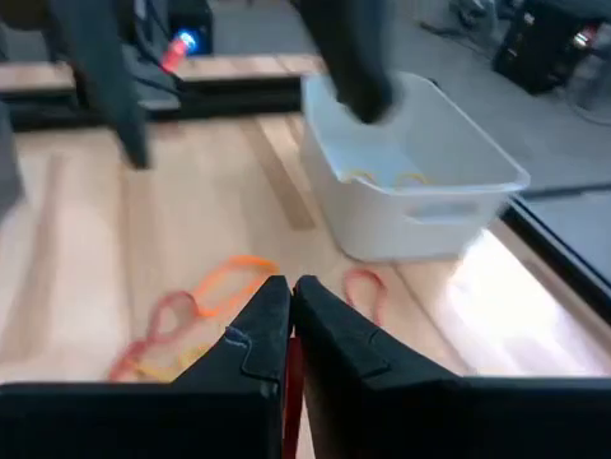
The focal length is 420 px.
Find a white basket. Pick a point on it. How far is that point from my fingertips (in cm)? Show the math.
Where the fingertips would meet: pixel (296, 297), depth ≈ 10.9 cm
White basket: pixel (400, 218), depth ≈ 30.8 cm
Forward = object depth - fingertip depth = 30.8 - 10.9 = 19.9 cm
Right of the fingertips ≈ 9.7 cm
Down from the fingertips ≈ -2.4 cm
Total distance = √(forward² + right² + down²) = √(19.9² + 9.7² + (-2.4)²) = 22.3 cm
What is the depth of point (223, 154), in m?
0.448
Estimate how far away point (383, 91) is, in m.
0.082
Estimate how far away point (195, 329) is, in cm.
28.7
